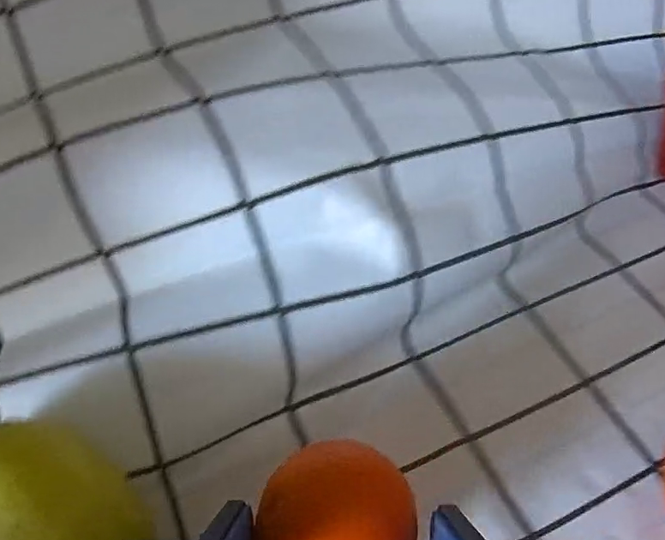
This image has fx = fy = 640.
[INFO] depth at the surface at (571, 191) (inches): 9.7
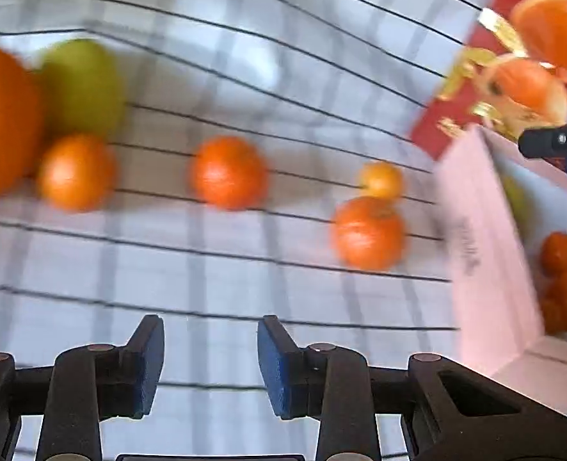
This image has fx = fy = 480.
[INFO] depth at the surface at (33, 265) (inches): 8.4
